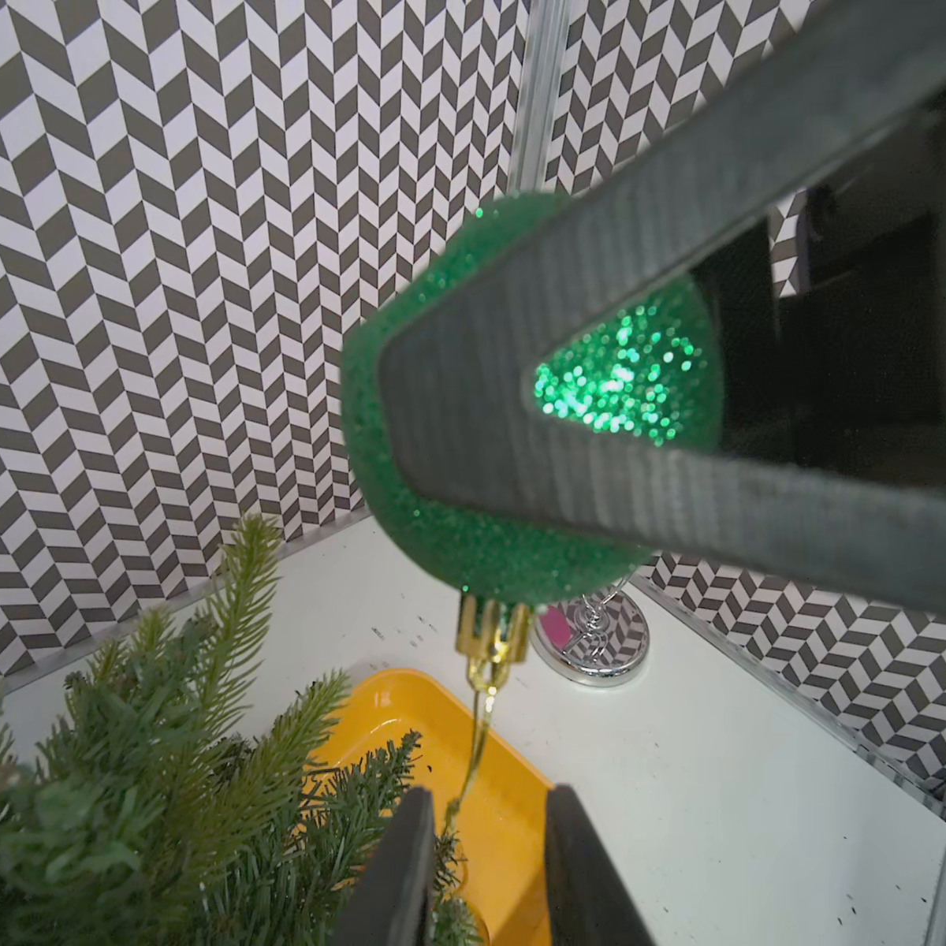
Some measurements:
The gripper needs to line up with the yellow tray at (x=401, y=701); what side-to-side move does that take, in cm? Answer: I'd say 4.8 centimeters left.
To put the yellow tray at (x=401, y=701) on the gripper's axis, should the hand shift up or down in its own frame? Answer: Move down.
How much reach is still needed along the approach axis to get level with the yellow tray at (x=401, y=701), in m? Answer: Approx. 0.312 meters.
